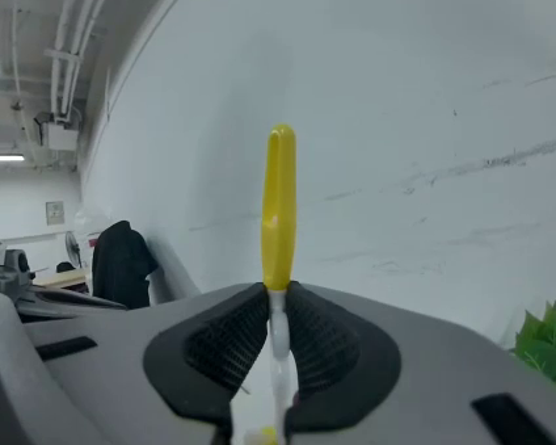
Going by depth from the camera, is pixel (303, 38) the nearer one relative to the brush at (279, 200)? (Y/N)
N
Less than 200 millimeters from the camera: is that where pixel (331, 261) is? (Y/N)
N
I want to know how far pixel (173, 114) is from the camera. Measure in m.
approx. 0.614 meters
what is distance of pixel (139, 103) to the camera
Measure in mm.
approx. 806 millimeters
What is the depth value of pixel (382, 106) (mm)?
approx. 266 millimeters
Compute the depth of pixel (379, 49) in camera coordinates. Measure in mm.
approx. 237 millimeters
